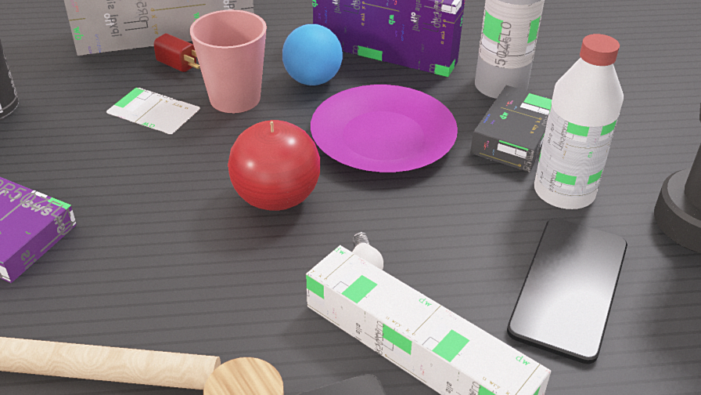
does the point at (17, 147) exceed 2 m in distance from the camera
no
Judging by depth only, is the card at (153, 110) nearer to the viewer than the phone at (569, 291)?
no
How much distance lies between the plate at (383, 128) and the phone at (569, 291), point to point in m? Number only.
0.273
How much more distant than the point at (405, 337) is the plate at (383, 128) in m? Number only.
0.252
Work out how far the box at (513, 128) is from the camera's viewpoint. I need it in m. Number only.
0.803
Going by depth from the camera, is the point at (562, 241) the nearer one relative to the point at (458, 49)?
yes
For the point at (545, 108) and the point at (576, 23), which is farther from the camera?
point at (576, 23)
